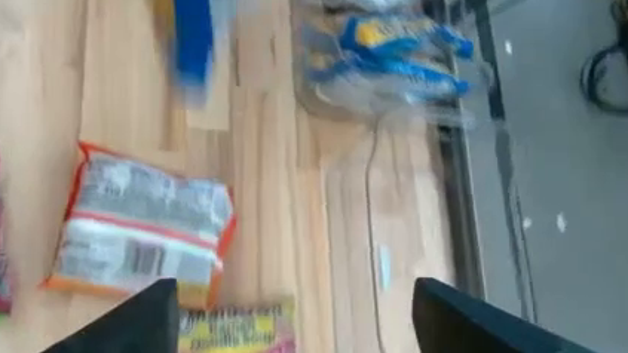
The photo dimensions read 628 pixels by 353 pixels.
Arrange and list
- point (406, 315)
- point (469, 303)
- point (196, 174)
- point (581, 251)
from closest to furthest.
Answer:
point (469, 303) < point (196, 174) < point (406, 315) < point (581, 251)

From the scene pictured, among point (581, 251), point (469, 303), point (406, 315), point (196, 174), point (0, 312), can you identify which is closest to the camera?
point (469, 303)

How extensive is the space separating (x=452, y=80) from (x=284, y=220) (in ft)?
0.657

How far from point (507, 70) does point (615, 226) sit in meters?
0.736

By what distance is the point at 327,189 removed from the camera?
1.630 ft

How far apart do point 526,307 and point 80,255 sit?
165.4 cm

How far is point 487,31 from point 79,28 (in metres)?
1.846

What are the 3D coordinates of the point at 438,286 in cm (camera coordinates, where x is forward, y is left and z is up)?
(10.3, -2.6, -2.3)

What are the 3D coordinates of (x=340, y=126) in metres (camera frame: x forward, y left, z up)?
(0.527, -0.026, 0.052)

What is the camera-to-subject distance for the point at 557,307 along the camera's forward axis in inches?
69.03

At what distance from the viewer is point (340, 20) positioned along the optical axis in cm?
48.7

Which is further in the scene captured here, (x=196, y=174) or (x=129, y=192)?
(x=196, y=174)

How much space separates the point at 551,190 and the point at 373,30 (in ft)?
5.448

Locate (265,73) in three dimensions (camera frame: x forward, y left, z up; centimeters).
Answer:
(50.4, 5.2, 10.5)

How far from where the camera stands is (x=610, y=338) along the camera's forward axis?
5.979ft

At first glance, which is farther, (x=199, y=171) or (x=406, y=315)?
(x=406, y=315)

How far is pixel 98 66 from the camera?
42.6 centimetres

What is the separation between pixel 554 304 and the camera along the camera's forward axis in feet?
5.745

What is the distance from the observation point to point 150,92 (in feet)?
1.447

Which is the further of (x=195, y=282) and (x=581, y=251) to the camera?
(x=581, y=251)

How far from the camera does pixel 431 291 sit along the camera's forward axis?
0.332 feet

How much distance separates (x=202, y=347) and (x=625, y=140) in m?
2.283

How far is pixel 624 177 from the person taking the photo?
2.100 meters
